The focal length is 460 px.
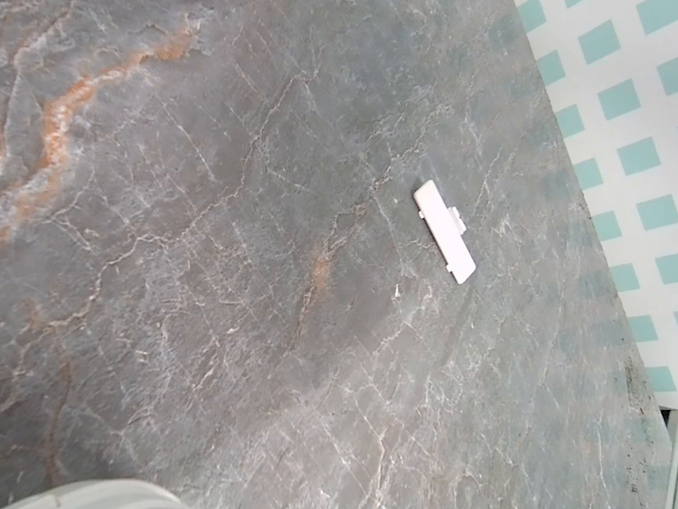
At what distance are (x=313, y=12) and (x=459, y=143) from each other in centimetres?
14.0

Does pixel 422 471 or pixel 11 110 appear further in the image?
pixel 422 471

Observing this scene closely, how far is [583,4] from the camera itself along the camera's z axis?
1.884ft

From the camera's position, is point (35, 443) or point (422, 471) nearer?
point (35, 443)

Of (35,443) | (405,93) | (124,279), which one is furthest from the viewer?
(405,93)

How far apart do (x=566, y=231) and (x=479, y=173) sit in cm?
16.0

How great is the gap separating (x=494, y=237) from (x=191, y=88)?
239 mm

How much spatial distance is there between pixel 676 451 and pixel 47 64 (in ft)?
2.145

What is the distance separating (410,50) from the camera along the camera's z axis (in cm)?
32.0

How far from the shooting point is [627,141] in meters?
0.585

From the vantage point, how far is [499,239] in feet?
1.153

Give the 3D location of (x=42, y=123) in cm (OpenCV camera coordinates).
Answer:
(-8.5, -3.6, 12.1)

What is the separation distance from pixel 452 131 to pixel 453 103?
0.025m

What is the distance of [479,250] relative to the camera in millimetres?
323

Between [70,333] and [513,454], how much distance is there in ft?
0.850

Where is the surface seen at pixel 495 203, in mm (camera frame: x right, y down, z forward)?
(104, -32, 362)

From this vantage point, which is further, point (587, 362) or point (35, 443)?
point (587, 362)

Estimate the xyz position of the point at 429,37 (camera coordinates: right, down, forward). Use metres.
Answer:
(0.057, -0.137, 0.349)

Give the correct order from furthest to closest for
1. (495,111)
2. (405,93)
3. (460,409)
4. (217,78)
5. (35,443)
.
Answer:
1. (495,111)
2. (405,93)
3. (460,409)
4. (217,78)
5. (35,443)

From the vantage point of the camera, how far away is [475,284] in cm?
30.6

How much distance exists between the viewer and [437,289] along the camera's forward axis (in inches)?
10.66

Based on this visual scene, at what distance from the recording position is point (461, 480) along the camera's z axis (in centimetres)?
24.1

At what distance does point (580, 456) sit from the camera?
36.3 cm
